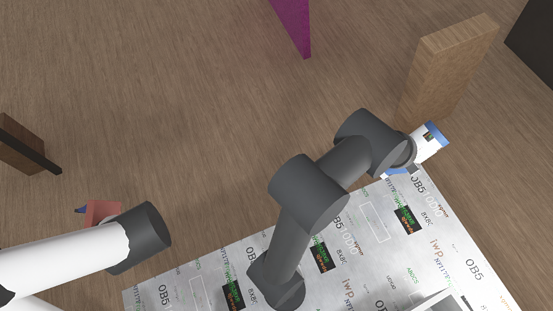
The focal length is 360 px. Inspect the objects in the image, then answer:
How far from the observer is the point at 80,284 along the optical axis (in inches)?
71.91

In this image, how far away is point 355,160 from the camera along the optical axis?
0.48 meters

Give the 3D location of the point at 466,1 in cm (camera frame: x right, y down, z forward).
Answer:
(127.6, -103.5, 240.7)

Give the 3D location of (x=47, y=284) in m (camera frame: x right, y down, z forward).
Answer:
(-0.294, 0.166, 0.459)

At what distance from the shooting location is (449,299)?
660mm

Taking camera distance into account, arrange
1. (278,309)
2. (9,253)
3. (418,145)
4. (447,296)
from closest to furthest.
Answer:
1. (9,253)
2. (447,296)
3. (418,145)
4. (278,309)

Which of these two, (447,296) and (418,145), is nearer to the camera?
(447,296)

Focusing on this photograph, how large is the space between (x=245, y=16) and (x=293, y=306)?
2260 millimetres

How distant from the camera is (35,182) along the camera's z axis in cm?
214.0

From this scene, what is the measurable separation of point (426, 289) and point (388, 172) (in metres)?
0.28

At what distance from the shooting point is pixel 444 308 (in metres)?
0.71

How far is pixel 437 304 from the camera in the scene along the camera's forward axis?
0.73m

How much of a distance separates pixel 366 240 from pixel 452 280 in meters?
0.20

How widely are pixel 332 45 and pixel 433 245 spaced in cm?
178.8

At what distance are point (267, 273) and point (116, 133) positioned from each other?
1.93 metres

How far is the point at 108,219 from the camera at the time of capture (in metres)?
0.61

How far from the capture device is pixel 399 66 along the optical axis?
2222mm

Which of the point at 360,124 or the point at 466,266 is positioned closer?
the point at 360,124

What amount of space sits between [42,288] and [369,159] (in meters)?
0.46

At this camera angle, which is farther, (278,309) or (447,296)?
(278,309)

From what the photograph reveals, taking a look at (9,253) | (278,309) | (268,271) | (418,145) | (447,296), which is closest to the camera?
(9,253)

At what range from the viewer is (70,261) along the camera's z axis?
18.74 inches

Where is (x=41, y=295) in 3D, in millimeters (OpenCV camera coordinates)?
(-1199, 712, 1824)
